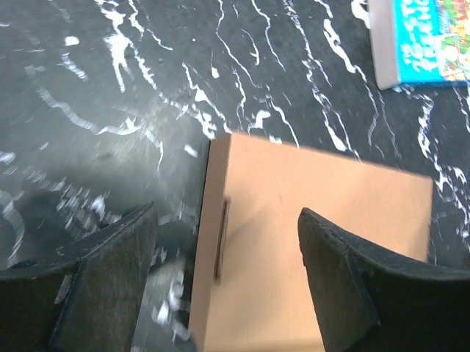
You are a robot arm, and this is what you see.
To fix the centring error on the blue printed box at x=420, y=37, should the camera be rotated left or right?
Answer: right
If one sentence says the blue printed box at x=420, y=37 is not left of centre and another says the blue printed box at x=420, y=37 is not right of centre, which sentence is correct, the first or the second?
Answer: the first
